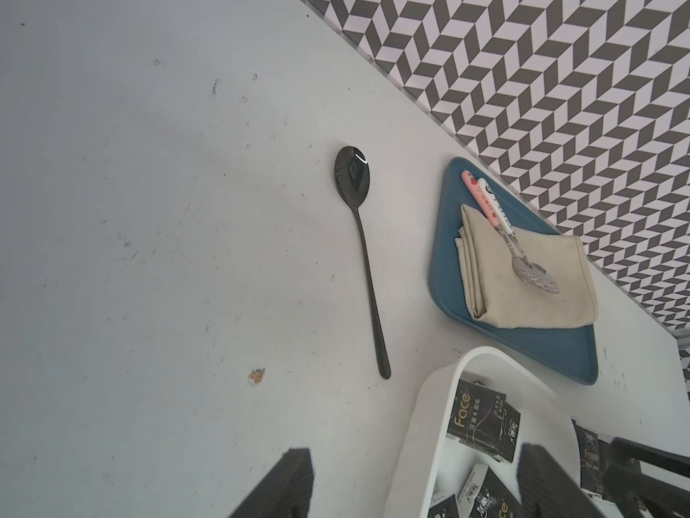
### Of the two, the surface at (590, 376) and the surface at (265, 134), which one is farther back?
the surface at (590, 376)

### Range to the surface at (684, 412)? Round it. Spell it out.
twenty-two inches

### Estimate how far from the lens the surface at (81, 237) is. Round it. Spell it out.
nine inches

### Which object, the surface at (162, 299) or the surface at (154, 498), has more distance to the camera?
the surface at (162, 299)

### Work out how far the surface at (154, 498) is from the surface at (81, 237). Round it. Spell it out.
six inches

